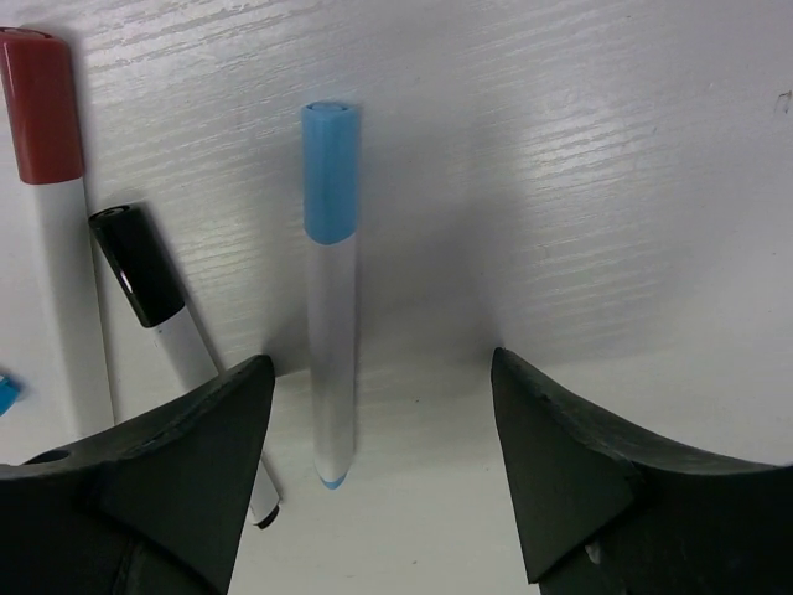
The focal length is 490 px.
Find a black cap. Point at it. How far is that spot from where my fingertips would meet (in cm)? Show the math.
Where the fingertips would meet: at (381, 364), depth ≈ 14.9 cm
Black cap: at (125, 234), depth ≈ 12.1 cm
Ahead = object depth − fingertip depth = 12.1 − 14.9 = -2.8 cm
Right of the fingertips ≈ -6.3 cm
Down from the fingertips ≈ -3.6 cm
Distance = √(ahead² + right² + down²) = √((-2.8)² + (-6.3)² + (-3.6)²) = 7.8 cm
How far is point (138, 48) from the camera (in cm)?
10.5
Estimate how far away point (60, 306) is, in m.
0.137
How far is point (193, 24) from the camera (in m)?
0.103
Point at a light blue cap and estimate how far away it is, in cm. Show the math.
Position in the image: (331, 124)
Edge pixels: (330, 103), (330, 243)
Span in the image = 243 − 103 = 140 px
Actual span ≈ 3.4 cm
Depth = focal length × actual span ÷ span in the image = 490 × 3.4 ÷ 140 = 11.9 cm
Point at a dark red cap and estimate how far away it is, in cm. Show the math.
Position in the image: (34, 61)
Edge pixels: (30, 30), (50, 182)
Span in the image = √((50 − 30)² + (182 − 30)²) = 153 px
Actual span ≈ 3.1 cm
Depth = focal length × actual span ÷ span in the image = 490 × 3.1 ÷ 153 = 9.9 cm
